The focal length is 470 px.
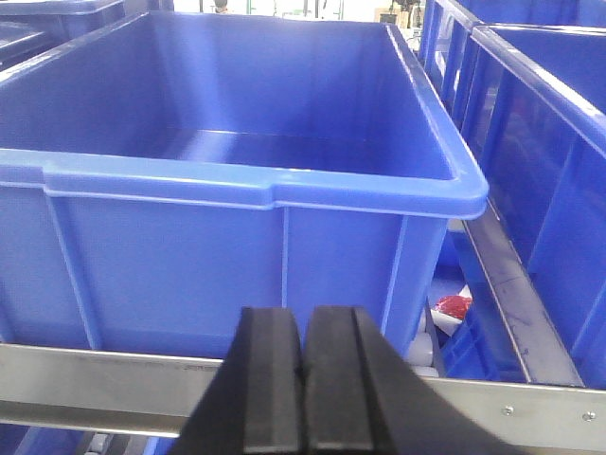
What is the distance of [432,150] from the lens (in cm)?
31.7

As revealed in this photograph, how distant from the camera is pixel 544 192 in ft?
1.393

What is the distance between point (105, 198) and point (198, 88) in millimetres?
459

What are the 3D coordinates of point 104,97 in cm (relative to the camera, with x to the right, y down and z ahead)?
(-21.9, -12.7, 52.1)

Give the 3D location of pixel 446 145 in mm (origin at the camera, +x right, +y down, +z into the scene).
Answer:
(90, -42, 296)

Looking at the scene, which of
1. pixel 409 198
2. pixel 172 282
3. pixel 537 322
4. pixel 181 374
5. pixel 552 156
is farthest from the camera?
pixel 552 156

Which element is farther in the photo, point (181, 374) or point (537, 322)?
point (537, 322)

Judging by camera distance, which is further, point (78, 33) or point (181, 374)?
point (78, 33)

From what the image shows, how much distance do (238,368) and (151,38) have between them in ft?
2.122

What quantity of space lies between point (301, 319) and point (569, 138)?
0.857 ft

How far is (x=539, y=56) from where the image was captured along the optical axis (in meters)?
0.647

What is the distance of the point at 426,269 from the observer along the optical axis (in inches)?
11.22

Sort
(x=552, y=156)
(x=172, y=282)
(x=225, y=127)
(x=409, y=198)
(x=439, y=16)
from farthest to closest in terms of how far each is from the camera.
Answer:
(x=439, y=16) > (x=225, y=127) > (x=552, y=156) > (x=172, y=282) > (x=409, y=198)

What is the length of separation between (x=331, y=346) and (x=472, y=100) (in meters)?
0.619

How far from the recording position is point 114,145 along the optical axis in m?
0.548

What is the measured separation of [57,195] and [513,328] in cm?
33.4

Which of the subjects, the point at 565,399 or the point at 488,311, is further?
the point at 488,311

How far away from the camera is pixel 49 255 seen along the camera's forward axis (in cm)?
29.6

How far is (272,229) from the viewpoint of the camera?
0.901ft

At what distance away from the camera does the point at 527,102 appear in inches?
18.55

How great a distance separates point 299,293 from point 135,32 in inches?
18.02

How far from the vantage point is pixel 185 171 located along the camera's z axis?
25.4 centimetres

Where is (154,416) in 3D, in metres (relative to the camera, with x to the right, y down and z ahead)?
(-0.119, 0.165, 0.381)
